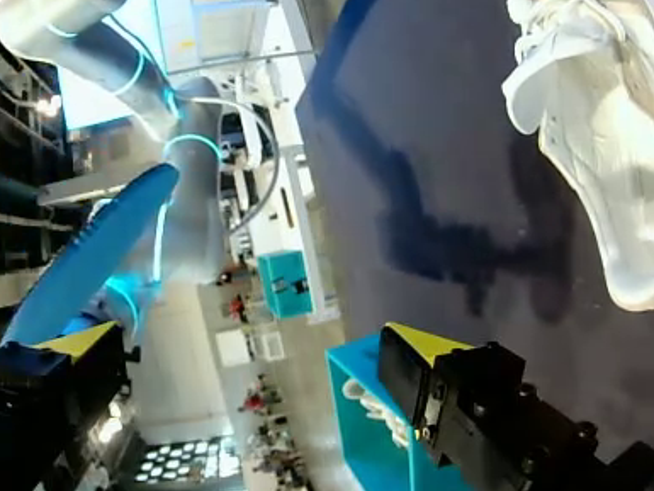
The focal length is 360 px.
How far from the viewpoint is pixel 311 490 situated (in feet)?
21.858

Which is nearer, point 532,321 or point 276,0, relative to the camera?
point 532,321

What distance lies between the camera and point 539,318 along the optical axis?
0.346 metres

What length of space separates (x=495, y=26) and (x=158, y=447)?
9.245 metres

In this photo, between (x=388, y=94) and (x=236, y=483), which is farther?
(x=236, y=483)

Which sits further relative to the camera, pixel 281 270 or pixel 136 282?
pixel 281 270

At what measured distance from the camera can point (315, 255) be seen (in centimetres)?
153.7

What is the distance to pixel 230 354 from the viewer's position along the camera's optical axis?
7.124 meters

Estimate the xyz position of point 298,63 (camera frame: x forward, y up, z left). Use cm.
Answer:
(258.7, 143.1, 18.7)

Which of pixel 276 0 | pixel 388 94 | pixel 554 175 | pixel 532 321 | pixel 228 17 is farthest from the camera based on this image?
pixel 228 17

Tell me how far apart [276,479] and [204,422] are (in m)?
2.135

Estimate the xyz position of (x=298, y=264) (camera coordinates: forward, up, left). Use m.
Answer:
(1.593, -0.083, 0.126)

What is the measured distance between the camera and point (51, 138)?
17.823 ft

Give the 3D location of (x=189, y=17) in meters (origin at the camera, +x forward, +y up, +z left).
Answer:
(2.756, 2.181, 1.249)

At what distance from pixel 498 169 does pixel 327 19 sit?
2.375 meters

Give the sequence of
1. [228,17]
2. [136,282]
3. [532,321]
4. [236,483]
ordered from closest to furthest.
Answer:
[532,321] < [136,282] < [228,17] < [236,483]

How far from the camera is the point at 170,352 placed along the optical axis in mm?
6970

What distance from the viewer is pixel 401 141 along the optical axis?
54.3 centimetres

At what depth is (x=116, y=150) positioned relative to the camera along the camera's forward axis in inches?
223.94

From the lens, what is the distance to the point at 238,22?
3.119m

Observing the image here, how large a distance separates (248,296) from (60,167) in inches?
194.20

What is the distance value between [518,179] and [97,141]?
23.602 ft

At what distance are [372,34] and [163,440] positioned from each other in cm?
907.5
